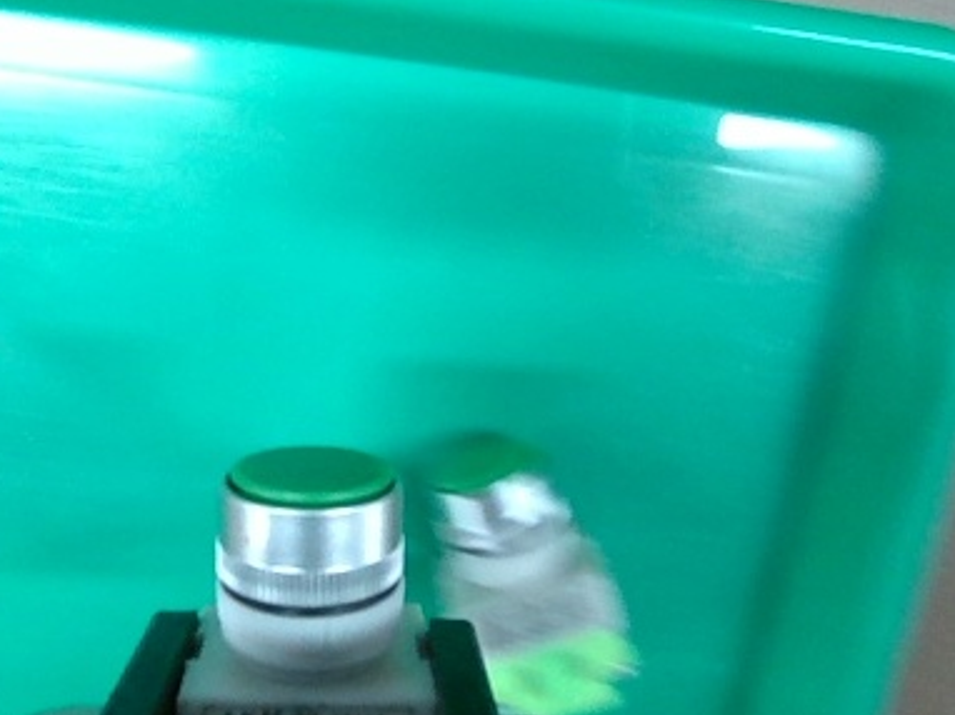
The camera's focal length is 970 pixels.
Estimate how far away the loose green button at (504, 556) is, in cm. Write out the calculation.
True span ≈ 7.1 cm
Edge pixels: (438, 453), (601, 708)
Apparent span = √((601 - 438)² + (708 - 453)²) = 303 px
Depth = focal length × true span / apparent span = 970 × 7.1 / 303 = 22.7 cm
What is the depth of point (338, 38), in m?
0.21
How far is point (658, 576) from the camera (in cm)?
25.4
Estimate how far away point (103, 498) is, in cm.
24.3
